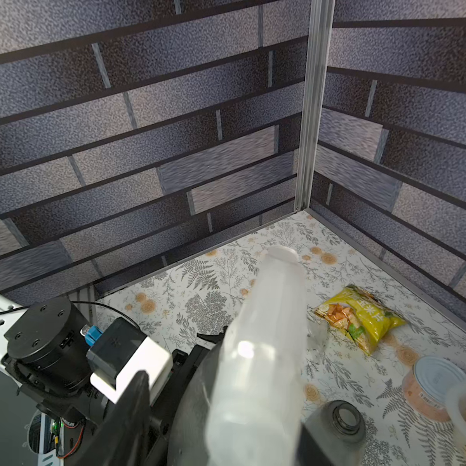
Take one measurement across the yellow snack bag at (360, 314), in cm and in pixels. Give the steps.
Real size ≈ 10.2 cm
Edges: (345, 334), (374, 297)
Size in pixels = sqrt((374 - 345)^2 + (334 - 297)^2) = 47 px
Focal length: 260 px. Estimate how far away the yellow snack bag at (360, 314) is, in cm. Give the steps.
Depth = focal length * real size / size in pixels = 260 * 10.2 / 47 = 56.4 cm
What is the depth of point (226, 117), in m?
0.652
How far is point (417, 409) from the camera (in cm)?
43.6
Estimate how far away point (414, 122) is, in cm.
51.9
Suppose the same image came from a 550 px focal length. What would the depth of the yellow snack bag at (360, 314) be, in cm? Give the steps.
Depth = focal length * real size / size in pixels = 550 * 10.2 / 47 = 119.4 cm
